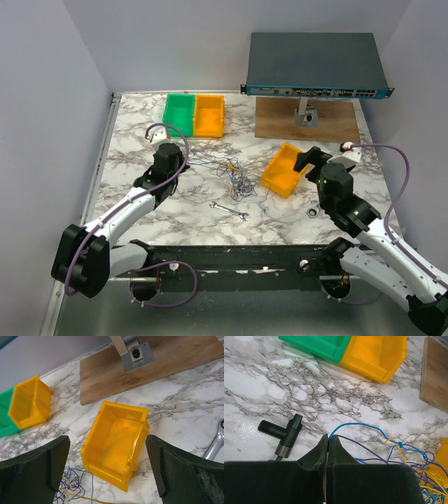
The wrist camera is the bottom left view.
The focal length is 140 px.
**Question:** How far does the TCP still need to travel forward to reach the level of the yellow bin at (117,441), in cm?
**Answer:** 11.9 cm

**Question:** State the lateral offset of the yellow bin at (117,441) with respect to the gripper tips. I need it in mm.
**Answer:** 19 mm right

